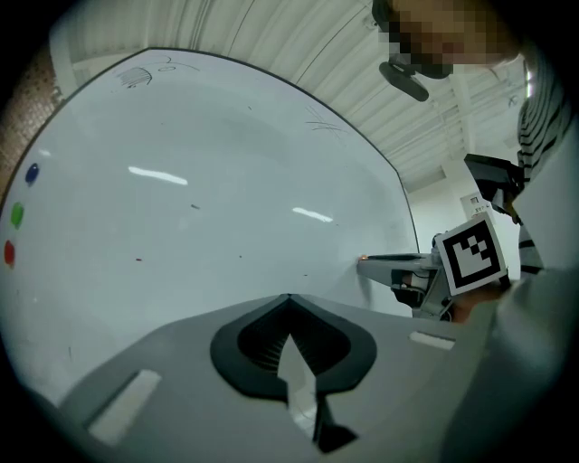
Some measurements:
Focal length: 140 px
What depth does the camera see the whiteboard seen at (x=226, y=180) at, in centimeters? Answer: In this image, the depth of the whiteboard seen at (x=226, y=180) is roughly 14.1 centimeters.
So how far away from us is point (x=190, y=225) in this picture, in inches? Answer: Point (x=190, y=225) has a depth from the camera of 4.4 inches.
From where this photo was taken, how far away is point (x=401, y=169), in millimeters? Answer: Looking through the camera, point (x=401, y=169) is about 2233 millimeters away.
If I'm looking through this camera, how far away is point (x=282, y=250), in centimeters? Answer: From the viewpoint of this photo, point (x=282, y=250) is 15.4 centimeters away.
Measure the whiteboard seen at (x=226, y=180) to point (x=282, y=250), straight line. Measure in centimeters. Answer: Going straight from the whiteboard seen at (x=226, y=180) to point (x=282, y=250) covers 10.3 centimeters.
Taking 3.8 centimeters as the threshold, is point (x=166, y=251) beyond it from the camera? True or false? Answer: true
